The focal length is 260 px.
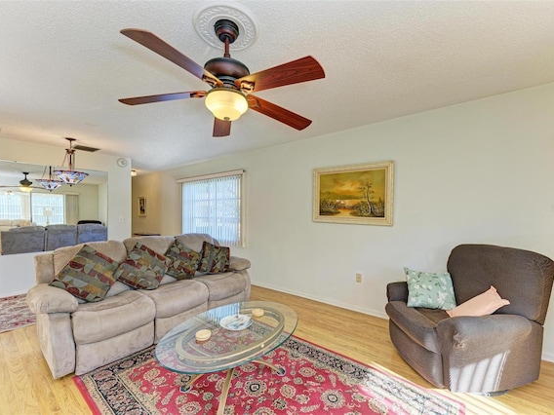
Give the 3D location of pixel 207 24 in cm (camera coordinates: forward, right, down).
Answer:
(149, -40, -106)

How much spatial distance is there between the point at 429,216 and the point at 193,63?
2793 mm

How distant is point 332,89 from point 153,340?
2.89 m

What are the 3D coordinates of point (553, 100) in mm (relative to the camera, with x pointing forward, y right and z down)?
(2282, 2410, -930)

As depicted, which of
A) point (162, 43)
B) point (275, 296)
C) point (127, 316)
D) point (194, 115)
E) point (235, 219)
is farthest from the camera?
point (235, 219)

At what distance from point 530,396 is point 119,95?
162 inches

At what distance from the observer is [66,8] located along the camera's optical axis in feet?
4.53

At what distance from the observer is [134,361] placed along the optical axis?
222cm

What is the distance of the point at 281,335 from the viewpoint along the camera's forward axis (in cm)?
187

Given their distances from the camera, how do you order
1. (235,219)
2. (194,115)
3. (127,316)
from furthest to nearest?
(235,219), (194,115), (127,316)

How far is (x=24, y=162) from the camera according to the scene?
158 inches

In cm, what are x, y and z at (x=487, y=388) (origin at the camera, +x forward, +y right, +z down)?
(183, 147, 127)

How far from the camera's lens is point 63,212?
431 cm

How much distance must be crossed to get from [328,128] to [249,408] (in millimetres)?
3090

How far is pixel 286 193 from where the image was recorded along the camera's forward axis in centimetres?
424

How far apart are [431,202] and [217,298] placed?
8.79 feet

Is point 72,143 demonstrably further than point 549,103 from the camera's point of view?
Yes

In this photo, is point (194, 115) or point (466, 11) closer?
point (466, 11)

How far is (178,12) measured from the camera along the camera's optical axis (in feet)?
4.63

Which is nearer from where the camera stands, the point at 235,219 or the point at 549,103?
the point at 549,103

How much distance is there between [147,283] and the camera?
109 inches

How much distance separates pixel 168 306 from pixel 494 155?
3.51m

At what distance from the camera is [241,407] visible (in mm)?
1715
